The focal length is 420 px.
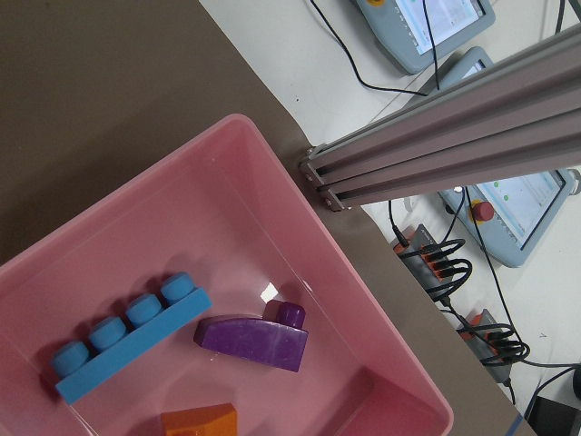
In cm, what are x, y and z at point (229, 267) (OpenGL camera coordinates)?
(-5.9, -4.5, -40.3)

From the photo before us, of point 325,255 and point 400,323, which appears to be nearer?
point 325,255

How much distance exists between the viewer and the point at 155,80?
39.0 cm

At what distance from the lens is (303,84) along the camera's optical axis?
0.576 meters

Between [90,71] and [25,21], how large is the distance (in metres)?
0.062

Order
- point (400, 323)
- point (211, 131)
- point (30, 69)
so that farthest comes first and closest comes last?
point (400, 323) > point (30, 69) > point (211, 131)

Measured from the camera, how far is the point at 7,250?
0.335 metres

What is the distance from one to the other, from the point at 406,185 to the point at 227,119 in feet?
0.483

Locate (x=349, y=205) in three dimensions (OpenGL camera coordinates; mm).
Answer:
(58, 15, -422)

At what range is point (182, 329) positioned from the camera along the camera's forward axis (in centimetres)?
38.2

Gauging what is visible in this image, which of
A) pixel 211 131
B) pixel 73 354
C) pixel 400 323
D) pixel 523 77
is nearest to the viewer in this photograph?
pixel 523 77

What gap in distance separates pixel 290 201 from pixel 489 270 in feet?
1.553

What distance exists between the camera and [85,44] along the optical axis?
1.209ft

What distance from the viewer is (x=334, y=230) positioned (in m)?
0.450

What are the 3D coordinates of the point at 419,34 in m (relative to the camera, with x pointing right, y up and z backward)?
(0.190, 0.273, -0.621)

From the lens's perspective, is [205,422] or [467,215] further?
[467,215]

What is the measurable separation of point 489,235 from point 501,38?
36.1 centimetres

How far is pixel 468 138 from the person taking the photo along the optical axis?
25.6cm

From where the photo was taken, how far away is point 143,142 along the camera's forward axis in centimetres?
38.2

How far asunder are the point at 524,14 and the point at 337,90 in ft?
1.452

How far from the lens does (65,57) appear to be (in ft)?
1.186

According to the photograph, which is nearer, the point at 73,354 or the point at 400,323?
the point at 73,354
